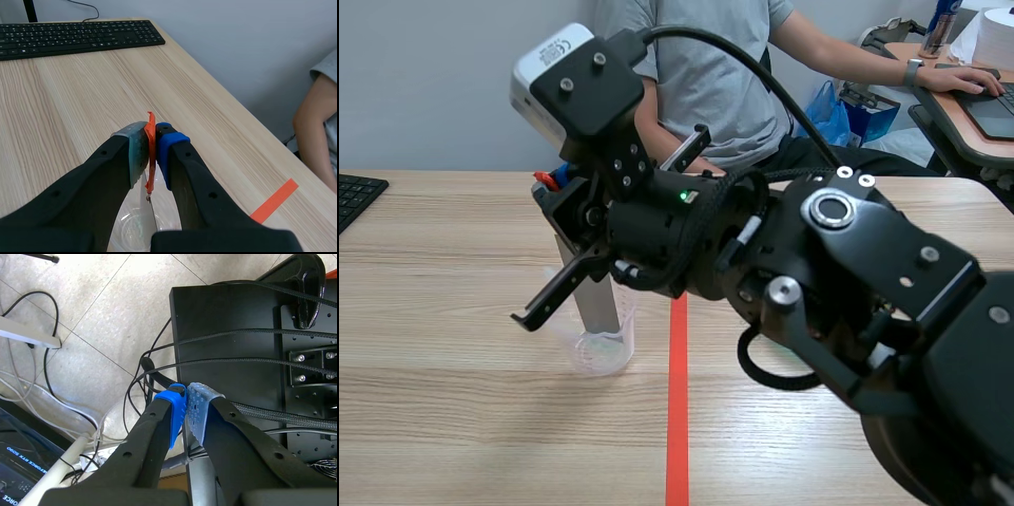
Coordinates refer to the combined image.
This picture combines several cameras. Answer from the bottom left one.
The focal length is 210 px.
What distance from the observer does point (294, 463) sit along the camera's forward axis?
6.2cm

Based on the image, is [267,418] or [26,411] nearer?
[267,418]

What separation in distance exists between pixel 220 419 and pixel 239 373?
23.5cm

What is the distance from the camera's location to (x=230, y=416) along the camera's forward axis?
8.8 cm

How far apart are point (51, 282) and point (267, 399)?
78.9 centimetres

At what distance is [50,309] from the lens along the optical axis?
724mm

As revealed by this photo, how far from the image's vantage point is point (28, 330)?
0.535 m

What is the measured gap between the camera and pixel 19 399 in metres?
0.742

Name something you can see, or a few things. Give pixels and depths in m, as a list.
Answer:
- black box [231, 343]: 0.300 m

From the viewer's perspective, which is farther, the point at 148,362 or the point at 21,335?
the point at 21,335

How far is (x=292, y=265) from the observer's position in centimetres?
28.4

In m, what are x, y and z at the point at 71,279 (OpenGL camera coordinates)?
(-0.347, 0.370, -0.723)

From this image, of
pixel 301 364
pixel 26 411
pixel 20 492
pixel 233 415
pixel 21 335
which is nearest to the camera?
pixel 233 415

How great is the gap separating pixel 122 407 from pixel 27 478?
1.244 ft

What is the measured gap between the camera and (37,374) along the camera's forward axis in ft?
2.440

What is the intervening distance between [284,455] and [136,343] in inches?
29.44

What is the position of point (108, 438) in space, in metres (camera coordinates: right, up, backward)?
(-0.236, -0.205, -0.786)

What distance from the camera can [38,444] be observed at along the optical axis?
689mm
